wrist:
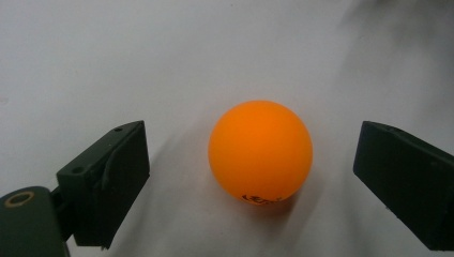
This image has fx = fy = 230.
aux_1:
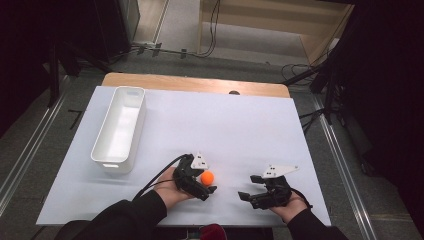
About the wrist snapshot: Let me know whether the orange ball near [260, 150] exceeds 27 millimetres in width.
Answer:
Yep
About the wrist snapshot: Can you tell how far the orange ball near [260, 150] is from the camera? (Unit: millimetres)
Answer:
Maybe 75 millimetres.
